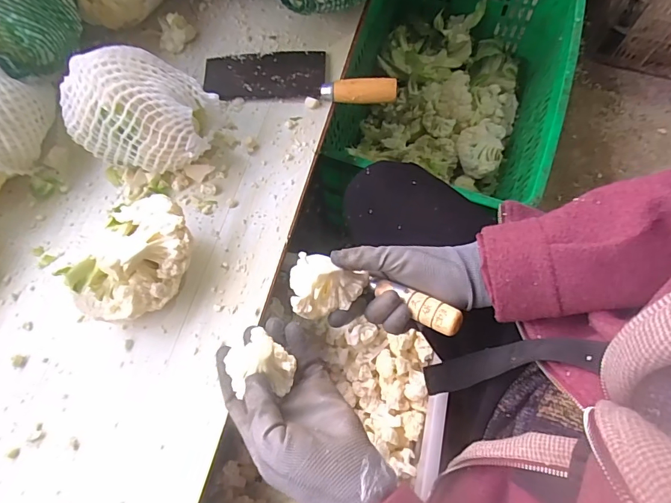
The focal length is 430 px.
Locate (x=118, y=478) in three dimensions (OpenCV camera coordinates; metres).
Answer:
(-0.214, 0.224, 0.422)

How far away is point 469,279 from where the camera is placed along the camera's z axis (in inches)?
15.74

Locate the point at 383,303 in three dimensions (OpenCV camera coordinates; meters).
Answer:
(0.045, 0.049, 0.403)

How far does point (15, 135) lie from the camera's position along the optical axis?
1.601ft

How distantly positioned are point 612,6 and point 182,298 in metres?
1.132

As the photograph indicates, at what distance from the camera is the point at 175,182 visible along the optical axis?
538mm

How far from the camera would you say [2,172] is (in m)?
0.491

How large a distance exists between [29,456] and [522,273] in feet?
1.667

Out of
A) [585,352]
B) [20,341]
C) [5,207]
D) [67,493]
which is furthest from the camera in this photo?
[5,207]

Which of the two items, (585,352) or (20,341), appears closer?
(585,352)

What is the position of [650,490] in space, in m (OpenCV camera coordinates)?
(0.109, 0.083, 0.149)

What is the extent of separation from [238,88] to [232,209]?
7.52 inches

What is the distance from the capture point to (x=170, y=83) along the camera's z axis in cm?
47.4

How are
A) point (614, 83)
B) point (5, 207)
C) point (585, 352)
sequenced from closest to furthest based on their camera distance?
1. point (585, 352)
2. point (5, 207)
3. point (614, 83)

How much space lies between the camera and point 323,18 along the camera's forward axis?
62.8cm

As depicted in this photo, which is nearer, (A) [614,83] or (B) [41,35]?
(B) [41,35]

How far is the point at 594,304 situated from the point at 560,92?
462mm

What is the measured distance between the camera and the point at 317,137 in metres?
0.574

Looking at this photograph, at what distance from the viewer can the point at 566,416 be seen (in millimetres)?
308

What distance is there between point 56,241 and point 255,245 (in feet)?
0.795

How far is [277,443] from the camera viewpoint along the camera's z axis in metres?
0.289

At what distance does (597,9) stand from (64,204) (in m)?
1.304

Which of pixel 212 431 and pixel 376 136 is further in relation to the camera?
pixel 376 136
